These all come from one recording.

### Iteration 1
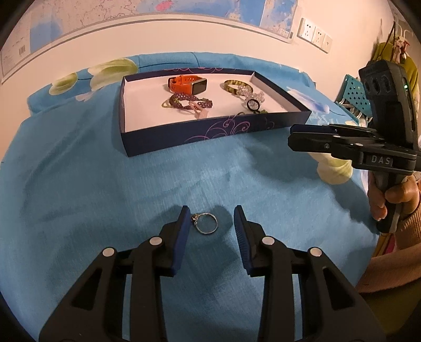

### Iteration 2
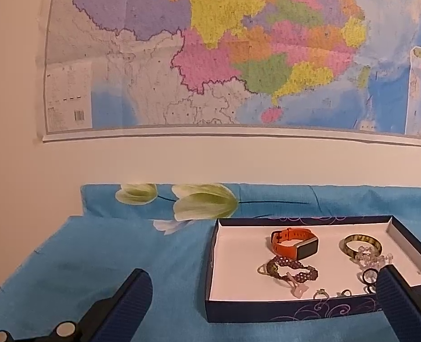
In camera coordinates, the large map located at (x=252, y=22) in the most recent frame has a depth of 44.0 cm.
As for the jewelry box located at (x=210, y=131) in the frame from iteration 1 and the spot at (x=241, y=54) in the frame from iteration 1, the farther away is the spot at (x=241, y=54) in the frame from iteration 1.
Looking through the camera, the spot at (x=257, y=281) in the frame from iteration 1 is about 9.9 cm away.
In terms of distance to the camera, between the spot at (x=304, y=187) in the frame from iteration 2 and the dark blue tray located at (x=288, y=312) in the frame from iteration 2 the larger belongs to the spot at (x=304, y=187) in the frame from iteration 2.
